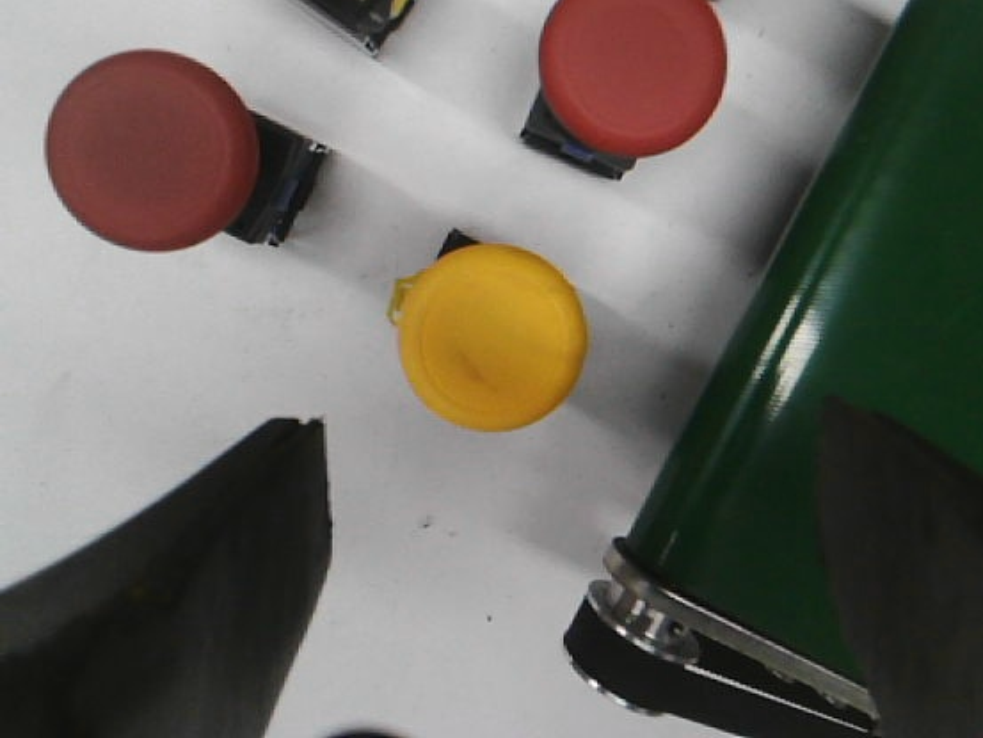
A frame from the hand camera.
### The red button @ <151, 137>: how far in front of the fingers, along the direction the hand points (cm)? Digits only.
6.9

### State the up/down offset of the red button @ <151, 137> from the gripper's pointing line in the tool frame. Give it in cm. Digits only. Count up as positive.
3.8

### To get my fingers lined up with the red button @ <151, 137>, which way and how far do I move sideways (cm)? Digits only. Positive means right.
-7.8

